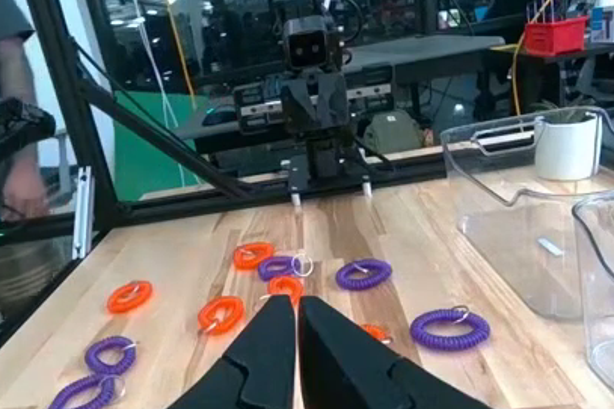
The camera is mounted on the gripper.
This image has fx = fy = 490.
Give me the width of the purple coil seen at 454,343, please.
~59 mm.
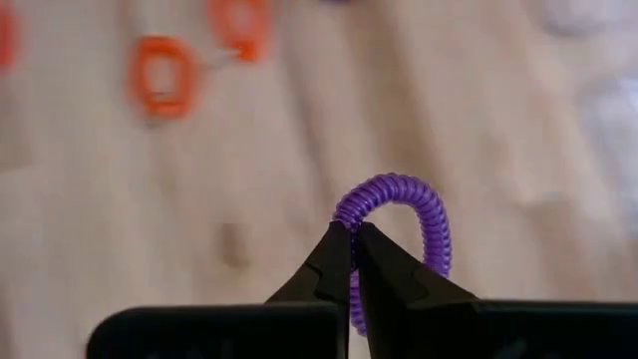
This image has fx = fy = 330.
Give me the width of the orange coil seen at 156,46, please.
~43 mm.
